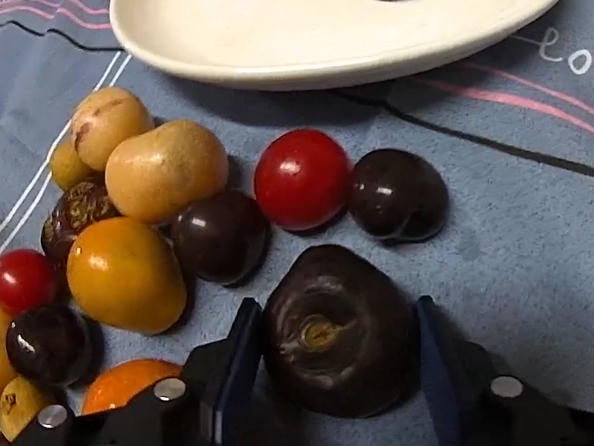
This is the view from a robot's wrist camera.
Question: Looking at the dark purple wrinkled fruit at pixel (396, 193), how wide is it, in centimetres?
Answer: 3.0

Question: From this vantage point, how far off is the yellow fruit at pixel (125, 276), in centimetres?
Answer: 11.3

